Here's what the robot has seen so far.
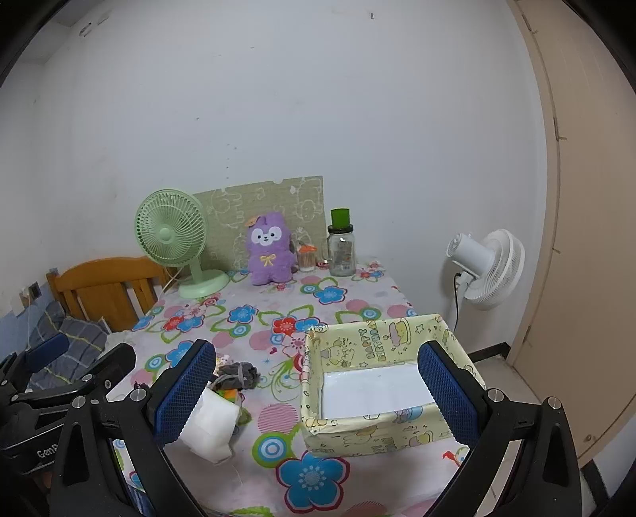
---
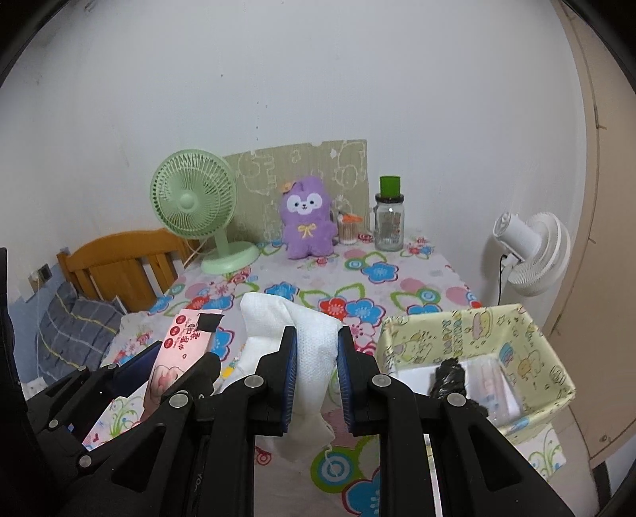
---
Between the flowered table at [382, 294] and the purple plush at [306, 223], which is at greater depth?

The purple plush

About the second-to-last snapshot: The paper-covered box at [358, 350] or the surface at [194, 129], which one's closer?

The paper-covered box at [358, 350]

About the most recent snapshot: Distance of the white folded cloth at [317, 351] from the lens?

118 mm

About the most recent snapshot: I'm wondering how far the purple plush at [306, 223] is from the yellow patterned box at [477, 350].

475 mm

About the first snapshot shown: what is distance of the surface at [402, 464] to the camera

212 mm

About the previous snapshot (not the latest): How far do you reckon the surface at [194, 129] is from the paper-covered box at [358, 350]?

800 mm

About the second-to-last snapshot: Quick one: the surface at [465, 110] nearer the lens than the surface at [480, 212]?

Yes

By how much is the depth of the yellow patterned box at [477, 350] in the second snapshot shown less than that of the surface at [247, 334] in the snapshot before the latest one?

226 mm

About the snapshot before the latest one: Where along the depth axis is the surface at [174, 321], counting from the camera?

548 mm

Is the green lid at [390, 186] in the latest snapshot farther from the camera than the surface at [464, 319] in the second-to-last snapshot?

No

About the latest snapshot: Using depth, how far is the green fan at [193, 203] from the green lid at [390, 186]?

454 mm

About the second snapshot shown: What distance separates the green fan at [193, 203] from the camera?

469 mm

